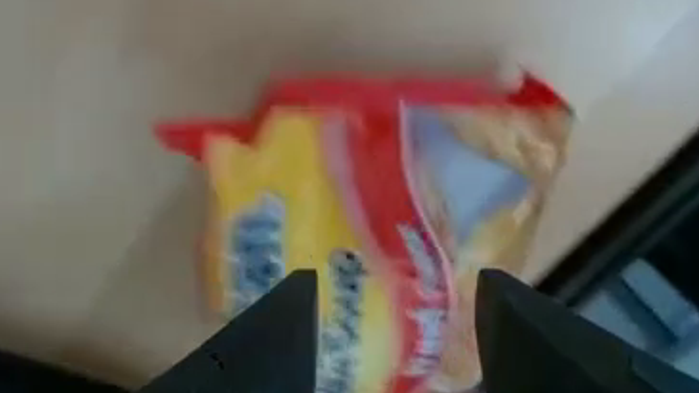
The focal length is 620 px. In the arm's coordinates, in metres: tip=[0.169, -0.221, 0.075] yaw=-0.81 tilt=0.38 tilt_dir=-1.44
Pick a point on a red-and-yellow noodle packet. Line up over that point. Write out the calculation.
Red-and-yellow noodle packet: pixel (380, 177)
Going straight down, the gripper lands at: (318, 165)
Offset right in the picture ~ 0.015 m
Offset up in the picture ~ -0.006 m
Picture right, in the arm's axes = (cos(yaw), sin(yaw)) = (cos(-0.81), sin(-0.81)) = (0.689, -0.724)
Picture up, in the arm's axes = (-sin(yaw), cos(yaw)) = (0.724, 0.689)
Move = offset right * picture right + offset up * picture up = 0.015 * (0.689, -0.724) + (-0.006) * (0.724, 0.689) = (0.006, -0.015) m
New position = tip + move = (0.169, -0.221) + (0.006, -0.015) = (0.175, -0.236) m
Distance to move = sqrt(0.006**2 + (-0.015)**2) = 0.016 m
Lined up already (within 0.02 m)? 0.016 < 0.02, so yes
